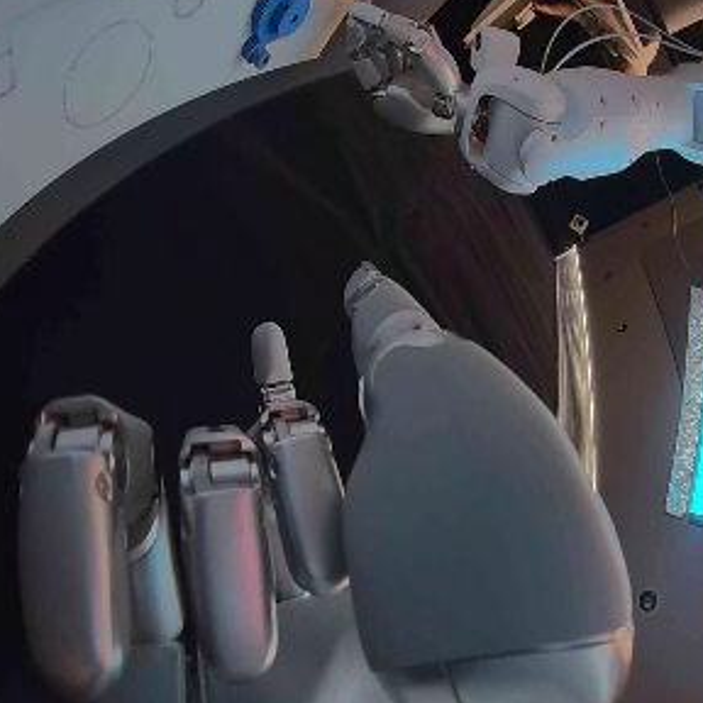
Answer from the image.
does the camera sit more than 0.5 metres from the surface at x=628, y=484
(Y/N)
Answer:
Y
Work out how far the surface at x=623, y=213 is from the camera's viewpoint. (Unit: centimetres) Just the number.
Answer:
230.8
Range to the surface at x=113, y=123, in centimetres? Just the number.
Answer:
18.9
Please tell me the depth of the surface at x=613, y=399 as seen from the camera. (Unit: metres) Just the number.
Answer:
1.564
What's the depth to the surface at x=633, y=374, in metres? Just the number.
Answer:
1.533
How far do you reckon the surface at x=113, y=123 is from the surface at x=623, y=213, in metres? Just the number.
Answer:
3.500
